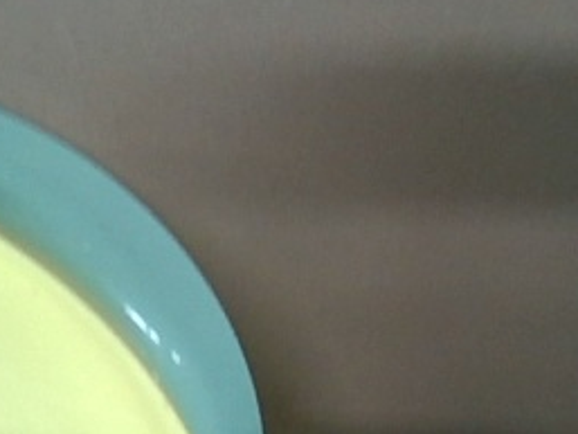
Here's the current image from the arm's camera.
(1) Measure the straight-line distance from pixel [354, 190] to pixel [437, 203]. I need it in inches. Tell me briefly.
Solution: The real-world distance between pixel [354, 190] and pixel [437, 203] is approximately 0.7 inches.
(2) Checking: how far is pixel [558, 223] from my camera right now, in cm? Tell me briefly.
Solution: The z-distance from the camera to pixel [558, 223] is 18.3 centimetres.
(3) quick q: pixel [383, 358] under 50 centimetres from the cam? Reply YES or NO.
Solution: YES.
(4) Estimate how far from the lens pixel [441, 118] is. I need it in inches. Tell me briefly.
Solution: Pixel [441, 118] has a depth from the camera of 7.0 inches.
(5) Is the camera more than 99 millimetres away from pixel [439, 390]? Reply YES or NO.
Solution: YES.
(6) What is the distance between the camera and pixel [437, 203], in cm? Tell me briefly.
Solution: The z-distance from the camera to pixel [437, 203] is 18.4 centimetres.
